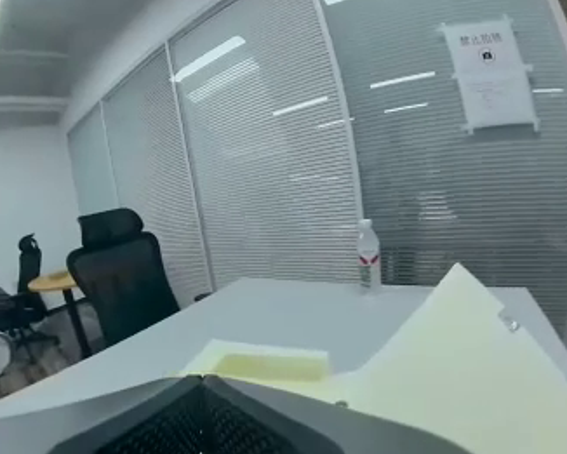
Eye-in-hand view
From where this photo was taken, how far away is the spot at (242, 300)?
A. 1 foot
B. 3 feet
C. 2 feet
D. 5 feet
B. 3 feet
At what distance from the camera does the spot at (82, 213) appear?
A. 70 feet
B. 18 feet
C. 9 feet
D. 35 feet
C. 9 feet
Next, the distance between the spot at (188, 40) and the spot at (399, 103).
A. 3 feet
B. 13 feet
C. 8 feet
D. 5 feet
D. 5 feet
How far away does the spot at (188, 40) sit from the point where this was shot?
A. 3 feet
B. 5 feet
B. 5 feet
The spot at (399, 103) is how far from the camera?
A. 4 feet
B. 2 feet
C. 7 feet
D. 1 foot
A. 4 feet
Which one is more distant from the lens: the spot at (54, 305) or the spot at (225, 108)?
A. the spot at (54, 305)
B. the spot at (225, 108)
A. the spot at (54, 305)
What depth does the camera see the spot at (345, 160) at?
A. 6 feet
B. 3 feet
C. 2 feet
D. 4 feet
D. 4 feet
